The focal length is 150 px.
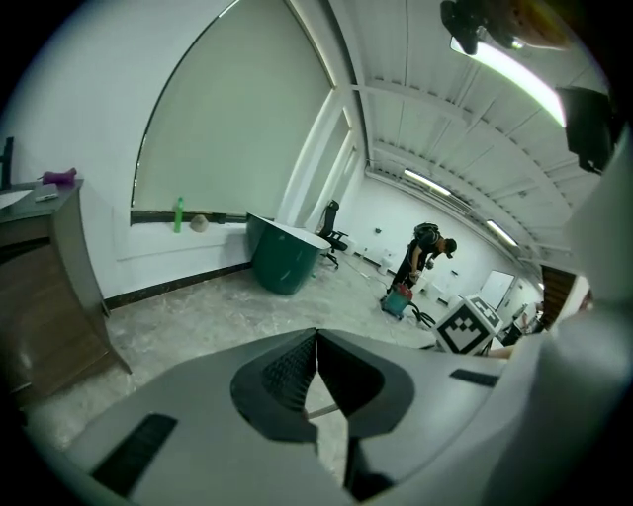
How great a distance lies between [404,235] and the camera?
4.238 meters

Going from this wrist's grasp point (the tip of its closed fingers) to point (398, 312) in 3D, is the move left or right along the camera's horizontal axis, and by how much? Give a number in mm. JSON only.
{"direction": "right", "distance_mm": 1203}

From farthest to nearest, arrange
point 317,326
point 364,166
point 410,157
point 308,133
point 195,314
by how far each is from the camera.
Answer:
point 364,166 → point 410,157 → point 308,133 → point 317,326 → point 195,314

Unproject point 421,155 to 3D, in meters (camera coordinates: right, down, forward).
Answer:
(2.317, -2.159, 2.442)

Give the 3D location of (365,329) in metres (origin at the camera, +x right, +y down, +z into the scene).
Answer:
(0.551, 0.781, 1.454)

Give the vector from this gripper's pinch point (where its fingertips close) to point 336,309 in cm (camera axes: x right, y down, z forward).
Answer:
(25.1, 54.7, 150.1)

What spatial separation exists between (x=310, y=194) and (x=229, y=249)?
1678mm

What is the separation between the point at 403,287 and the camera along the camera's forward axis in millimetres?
1931

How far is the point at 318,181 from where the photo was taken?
2.438 metres

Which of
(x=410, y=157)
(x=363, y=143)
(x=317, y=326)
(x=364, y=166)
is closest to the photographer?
(x=317, y=326)

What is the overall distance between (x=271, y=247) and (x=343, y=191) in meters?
2.988

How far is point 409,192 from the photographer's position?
3.732 metres

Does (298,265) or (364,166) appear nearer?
(298,265)

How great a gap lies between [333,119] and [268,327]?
2.526 meters

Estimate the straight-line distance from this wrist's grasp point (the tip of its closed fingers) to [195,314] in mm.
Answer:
1136

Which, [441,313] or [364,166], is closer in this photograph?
[441,313]

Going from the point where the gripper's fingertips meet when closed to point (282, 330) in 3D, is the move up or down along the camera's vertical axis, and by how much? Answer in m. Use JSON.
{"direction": "down", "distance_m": 0.515}

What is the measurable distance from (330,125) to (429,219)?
13.134 feet

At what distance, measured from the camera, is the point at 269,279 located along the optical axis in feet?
4.238

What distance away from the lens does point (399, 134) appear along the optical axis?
2219 millimetres

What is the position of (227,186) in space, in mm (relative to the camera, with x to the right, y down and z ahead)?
(-735, -604, 1122)

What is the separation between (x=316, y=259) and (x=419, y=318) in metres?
2.077

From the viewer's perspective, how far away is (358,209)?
4.688 metres

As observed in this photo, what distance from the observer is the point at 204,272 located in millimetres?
1108

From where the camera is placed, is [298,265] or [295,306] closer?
[298,265]

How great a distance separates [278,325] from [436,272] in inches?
197.57

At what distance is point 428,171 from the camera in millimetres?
2521
